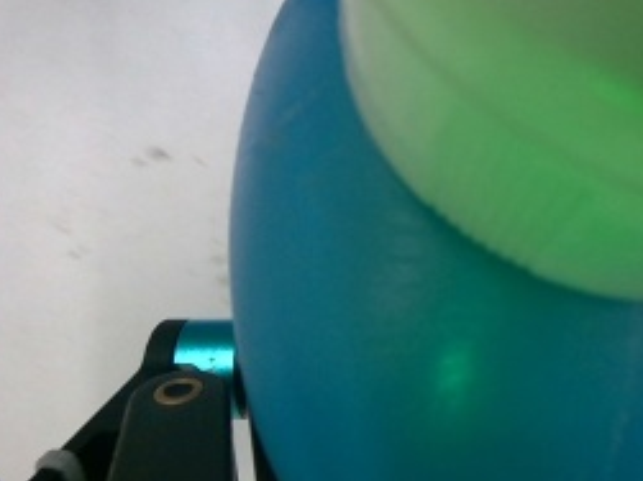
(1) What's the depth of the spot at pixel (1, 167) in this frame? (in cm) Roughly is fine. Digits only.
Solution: 28
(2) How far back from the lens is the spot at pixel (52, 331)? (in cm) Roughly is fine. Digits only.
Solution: 25
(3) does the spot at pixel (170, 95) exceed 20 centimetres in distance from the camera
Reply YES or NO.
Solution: YES
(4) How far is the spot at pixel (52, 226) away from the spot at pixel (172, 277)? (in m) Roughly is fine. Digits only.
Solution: 0.06
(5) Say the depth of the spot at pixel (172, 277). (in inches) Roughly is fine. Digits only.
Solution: 10
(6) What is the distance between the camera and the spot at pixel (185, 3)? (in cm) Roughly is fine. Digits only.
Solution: 32
